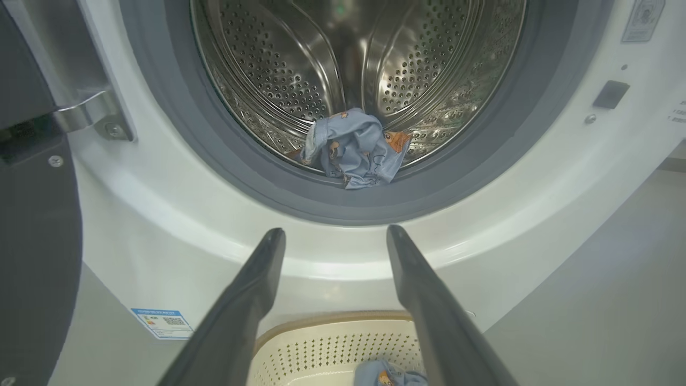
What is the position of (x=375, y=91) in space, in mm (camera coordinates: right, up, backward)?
(62, 177, -474)

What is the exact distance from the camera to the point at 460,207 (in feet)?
0.889

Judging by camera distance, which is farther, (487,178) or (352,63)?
(352,63)

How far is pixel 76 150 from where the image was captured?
185mm

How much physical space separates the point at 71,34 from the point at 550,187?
1.259 ft

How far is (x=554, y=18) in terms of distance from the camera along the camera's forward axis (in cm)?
17.6

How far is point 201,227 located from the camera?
0.255 m

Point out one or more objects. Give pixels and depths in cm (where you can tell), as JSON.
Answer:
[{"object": "blue label", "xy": [161, 321], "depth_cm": 35.1}, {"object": "drum", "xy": [268, 70]}, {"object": "door", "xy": [32, 257]}, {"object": "grey gasket", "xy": [203, 140], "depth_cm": 20.2}, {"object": "basket", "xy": [332, 343], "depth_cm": 38.0}]

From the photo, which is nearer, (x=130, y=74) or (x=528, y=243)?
(x=130, y=74)

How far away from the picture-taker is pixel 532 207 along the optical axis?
26.4cm

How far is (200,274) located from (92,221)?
0.111 metres

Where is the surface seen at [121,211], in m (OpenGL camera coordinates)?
(-0.189, -0.018, -0.221)

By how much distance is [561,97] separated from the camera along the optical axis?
0.649 feet

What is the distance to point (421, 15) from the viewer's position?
401mm

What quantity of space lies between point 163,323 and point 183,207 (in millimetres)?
223

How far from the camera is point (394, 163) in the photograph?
0.986ft

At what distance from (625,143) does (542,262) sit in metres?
0.171

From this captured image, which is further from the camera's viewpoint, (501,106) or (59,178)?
(501,106)
